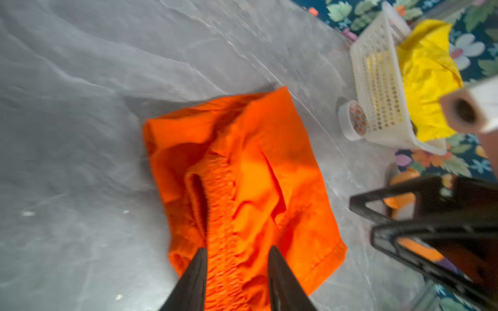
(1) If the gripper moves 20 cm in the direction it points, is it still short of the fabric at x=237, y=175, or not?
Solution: nope
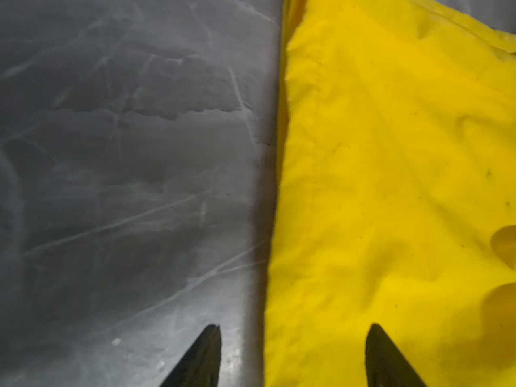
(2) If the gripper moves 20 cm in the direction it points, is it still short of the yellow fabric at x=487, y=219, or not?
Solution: nope
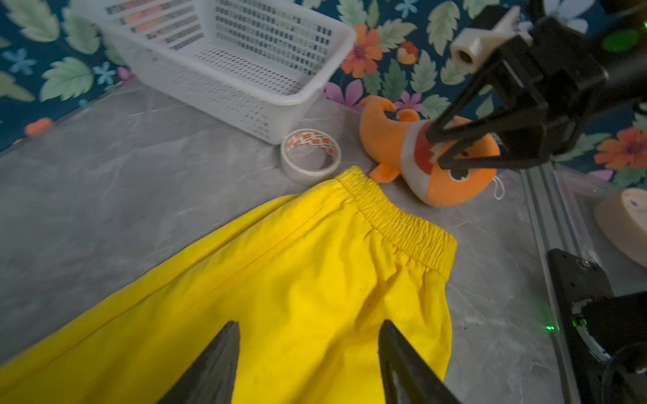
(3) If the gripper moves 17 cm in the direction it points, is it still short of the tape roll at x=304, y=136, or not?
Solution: yep
